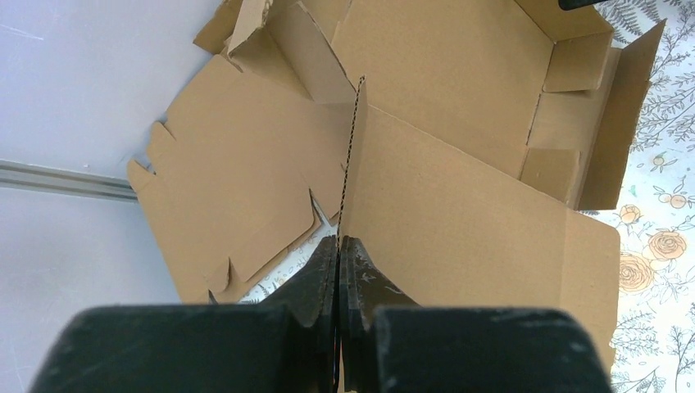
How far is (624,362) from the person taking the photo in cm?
33.3

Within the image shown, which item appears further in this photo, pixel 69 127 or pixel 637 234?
pixel 69 127

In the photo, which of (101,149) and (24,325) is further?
(101,149)

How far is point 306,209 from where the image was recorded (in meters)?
0.499

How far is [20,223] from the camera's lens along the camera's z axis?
526 mm

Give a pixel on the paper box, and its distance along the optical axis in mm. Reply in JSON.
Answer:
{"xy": [442, 90], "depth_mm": 293}

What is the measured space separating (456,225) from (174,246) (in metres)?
0.534

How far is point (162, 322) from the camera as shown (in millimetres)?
32

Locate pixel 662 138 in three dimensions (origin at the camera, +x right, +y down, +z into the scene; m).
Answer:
(0.308, -0.061, 0.342)

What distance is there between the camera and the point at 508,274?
273 mm

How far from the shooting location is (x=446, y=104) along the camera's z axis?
0.298 m

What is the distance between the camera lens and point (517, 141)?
0.362 m

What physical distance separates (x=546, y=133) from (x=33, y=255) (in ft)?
2.287

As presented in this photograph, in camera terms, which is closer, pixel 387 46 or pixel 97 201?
pixel 387 46

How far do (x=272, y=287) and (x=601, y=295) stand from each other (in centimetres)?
40.4

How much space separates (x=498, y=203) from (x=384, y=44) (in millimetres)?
149

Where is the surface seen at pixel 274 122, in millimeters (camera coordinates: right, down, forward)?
(-115, -121, 548)

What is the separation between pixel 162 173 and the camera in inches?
25.42
